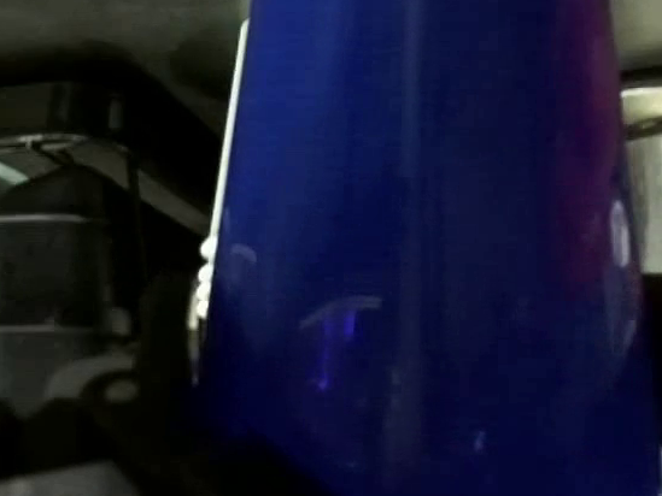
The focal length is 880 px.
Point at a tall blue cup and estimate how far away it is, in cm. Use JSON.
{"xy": [421, 356], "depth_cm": 11.9}
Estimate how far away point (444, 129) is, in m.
0.130
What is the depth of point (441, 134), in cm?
13.0
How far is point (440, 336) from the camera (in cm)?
11.9
